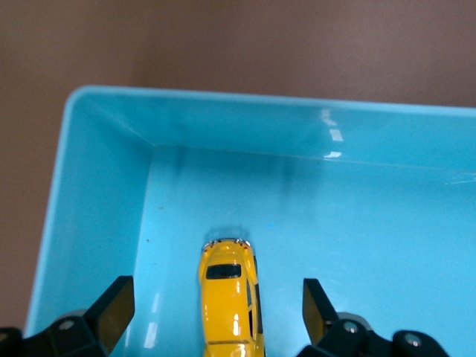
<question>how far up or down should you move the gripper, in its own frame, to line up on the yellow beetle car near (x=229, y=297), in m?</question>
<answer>0.03 m down</answer>
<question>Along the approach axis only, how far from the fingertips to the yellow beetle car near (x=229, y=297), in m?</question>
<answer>0.04 m</answer>
